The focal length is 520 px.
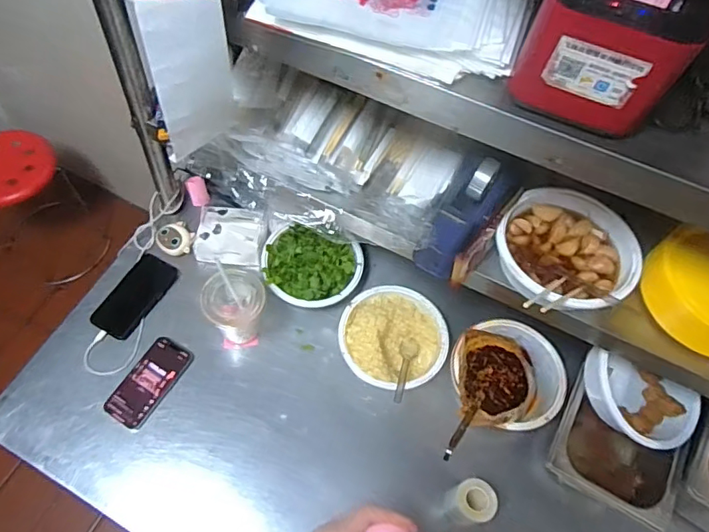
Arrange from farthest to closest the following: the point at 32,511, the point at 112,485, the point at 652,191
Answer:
the point at 32,511
the point at 112,485
the point at 652,191

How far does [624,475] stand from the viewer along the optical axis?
788mm

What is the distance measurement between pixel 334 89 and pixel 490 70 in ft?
1.015

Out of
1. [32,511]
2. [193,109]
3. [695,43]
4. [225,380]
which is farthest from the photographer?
[32,511]

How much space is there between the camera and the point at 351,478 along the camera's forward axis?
0.772 m

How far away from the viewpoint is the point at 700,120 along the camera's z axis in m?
0.504

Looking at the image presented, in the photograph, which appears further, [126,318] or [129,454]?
[126,318]

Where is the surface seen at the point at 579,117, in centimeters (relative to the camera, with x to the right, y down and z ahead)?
(19.5, -13.0, 47.2)

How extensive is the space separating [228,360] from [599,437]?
0.591 m

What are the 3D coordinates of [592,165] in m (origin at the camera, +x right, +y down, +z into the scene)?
(0.219, -0.093, 0.502)

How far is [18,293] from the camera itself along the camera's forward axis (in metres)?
1.731

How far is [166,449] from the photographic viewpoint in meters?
0.765

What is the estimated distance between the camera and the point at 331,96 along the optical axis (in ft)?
2.453

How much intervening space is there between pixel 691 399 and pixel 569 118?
52.6 cm

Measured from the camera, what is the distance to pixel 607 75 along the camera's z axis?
433 mm

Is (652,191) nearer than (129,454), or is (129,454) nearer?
(652,191)

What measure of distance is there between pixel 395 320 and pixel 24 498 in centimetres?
119.6

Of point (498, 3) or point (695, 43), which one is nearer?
point (695, 43)

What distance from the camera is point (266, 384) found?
835mm

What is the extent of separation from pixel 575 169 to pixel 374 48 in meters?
0.223

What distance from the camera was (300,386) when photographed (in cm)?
83.7

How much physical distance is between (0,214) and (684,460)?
2.073 metres

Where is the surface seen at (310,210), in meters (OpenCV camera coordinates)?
(-0.063, -0.078, 0.726)
